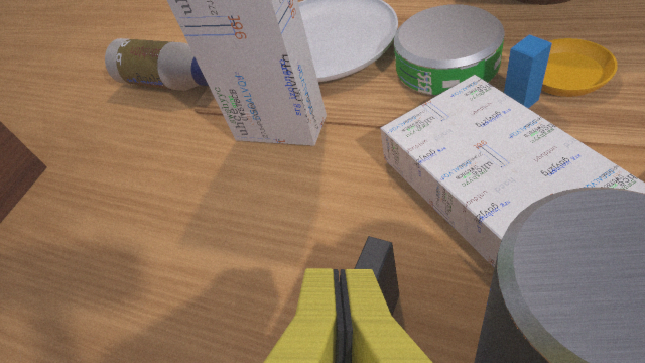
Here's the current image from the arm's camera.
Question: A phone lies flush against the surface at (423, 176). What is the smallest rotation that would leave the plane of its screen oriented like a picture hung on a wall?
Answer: 0 deg

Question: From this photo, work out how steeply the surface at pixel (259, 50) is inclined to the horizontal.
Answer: 90 deg

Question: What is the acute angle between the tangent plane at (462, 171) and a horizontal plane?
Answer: 0 deg

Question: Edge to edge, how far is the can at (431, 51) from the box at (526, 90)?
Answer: 0.8 inches

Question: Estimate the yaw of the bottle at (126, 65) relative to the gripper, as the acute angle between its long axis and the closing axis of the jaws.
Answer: 22 deg

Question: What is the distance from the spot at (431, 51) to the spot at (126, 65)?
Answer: 11.1 inches

